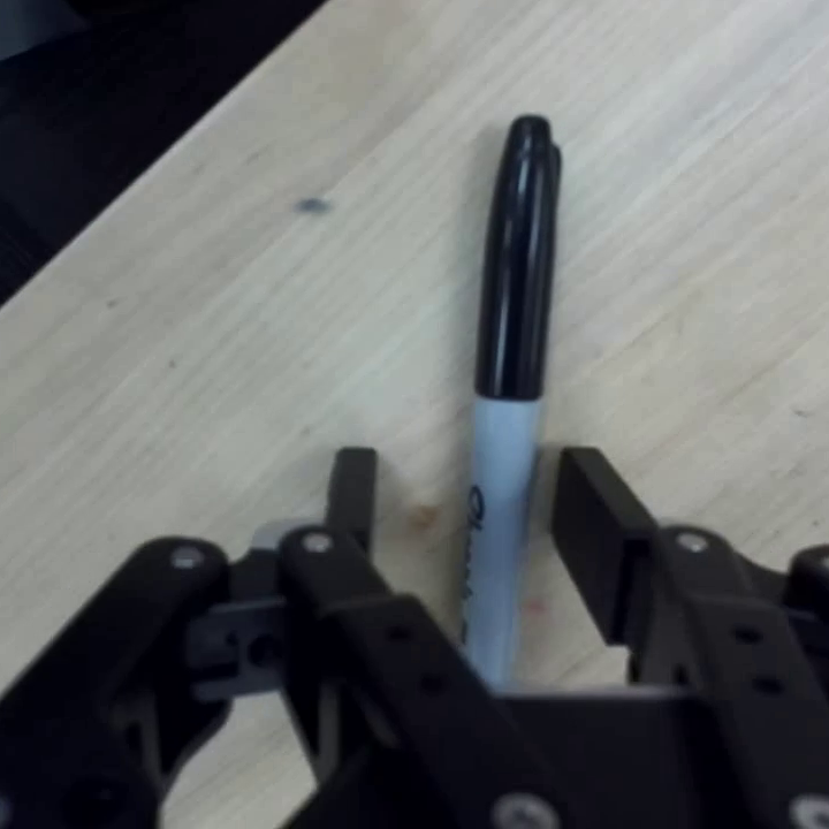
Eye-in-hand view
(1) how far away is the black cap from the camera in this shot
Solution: 5.9 in
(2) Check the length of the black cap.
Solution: 2.0 in
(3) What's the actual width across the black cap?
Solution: 0.5 in
